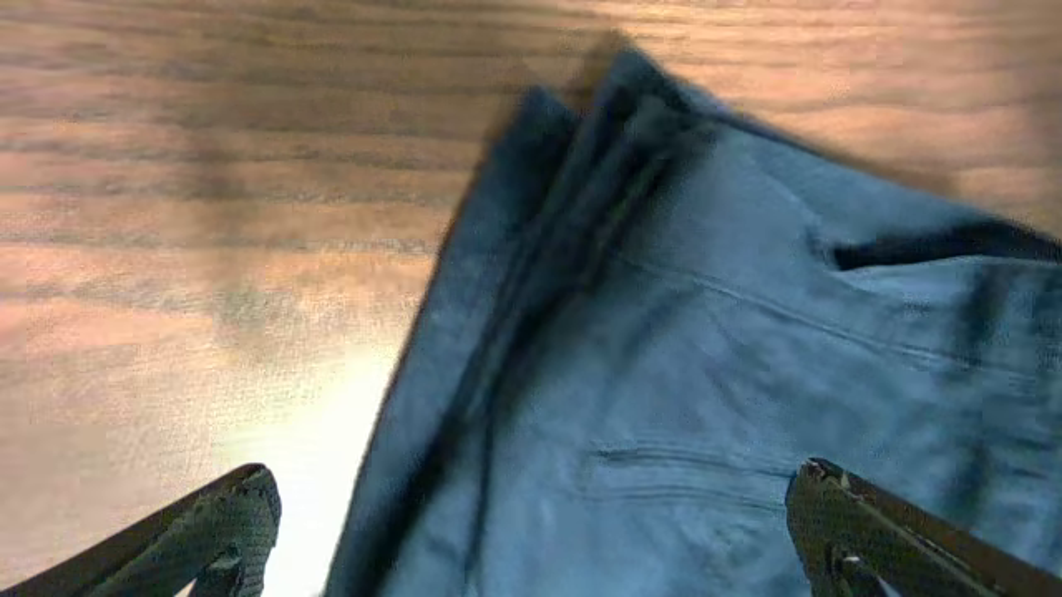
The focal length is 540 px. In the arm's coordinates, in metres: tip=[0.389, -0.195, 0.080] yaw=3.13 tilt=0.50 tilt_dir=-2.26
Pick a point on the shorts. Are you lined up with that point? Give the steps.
Shorts: at (697, 382)
Going straight down, the gripper lands at: (444, 383)
Gap right in the image ≈ 0.096 m
Gap up in the image ≈ -0.006 m
Image right, in the arm's axes = (cos(yaw), sin(yaw)) = (cos(3.13), sin(3.13)) = (-1.000, 0.012)
Image up, in the arm's axes = (-sin(yaw), cos(yaw)) = (-0.012, -1.000)
Move = gap right × image right + gap up × image up = 0.096 × (-1.000, 0.012) + (-0.006) × (-0.012, -1.000) = (-0.096, 0.007) m
New position = tip + move = (0.389, -0.195) + (-0.096, 0.007) = (0.293, -0.188) m
Distance to move = √((-0.096)² + 0.007²) = 0.096 m
Lined up (within 0.02 m)? 0.096 ≥ 0.02, so no
